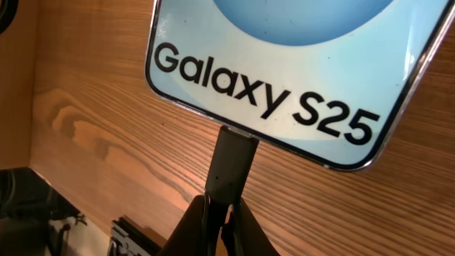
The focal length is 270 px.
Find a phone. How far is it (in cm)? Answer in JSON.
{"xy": [295, 41], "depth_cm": 7.0}
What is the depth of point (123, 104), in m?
0.47
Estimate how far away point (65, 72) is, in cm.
58.0
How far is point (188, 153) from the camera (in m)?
0.39
